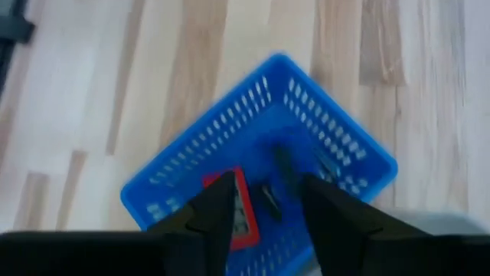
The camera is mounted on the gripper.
To grasp the blue bin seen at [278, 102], the jaws have to slide right.
The blue bin lies ahead of the gripper tips, along the gripper axis, by 127mm.
The TCP, moving up or down in the tool frame to center on the blue bin, needs to go 8mm up.
